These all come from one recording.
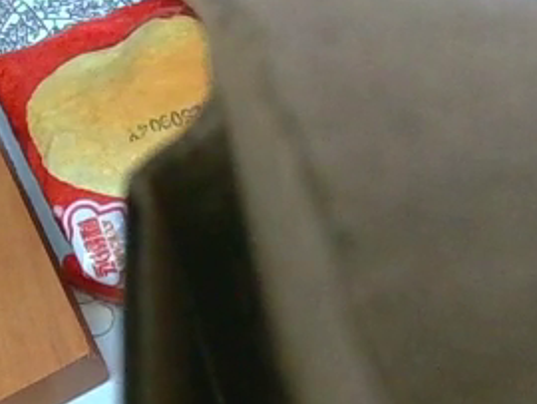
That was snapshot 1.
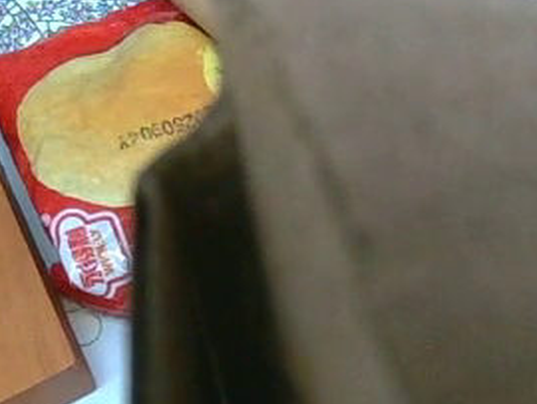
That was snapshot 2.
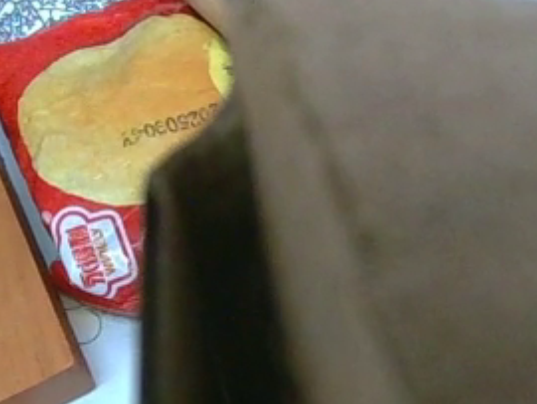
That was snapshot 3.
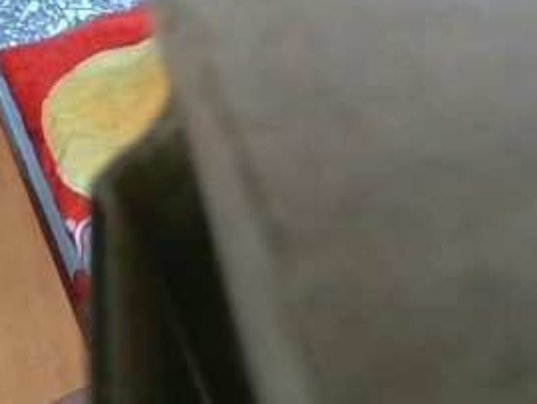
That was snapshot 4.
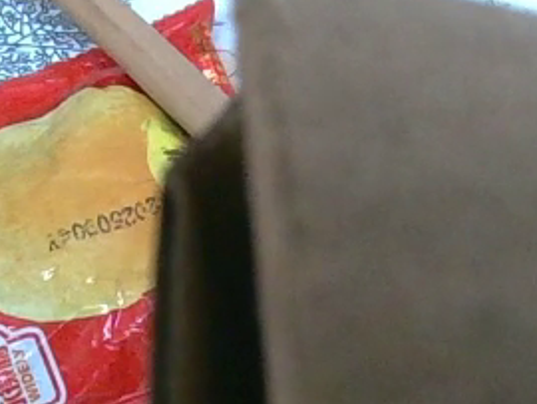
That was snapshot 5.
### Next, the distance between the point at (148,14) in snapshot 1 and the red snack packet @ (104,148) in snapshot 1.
5.5 cm

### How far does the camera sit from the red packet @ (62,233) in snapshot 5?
15.2 cm

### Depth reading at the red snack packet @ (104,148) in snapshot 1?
17.6 cm

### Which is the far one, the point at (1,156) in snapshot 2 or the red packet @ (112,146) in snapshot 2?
the point at (1,156) in snapshot 2

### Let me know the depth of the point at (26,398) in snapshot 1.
16.0 cm

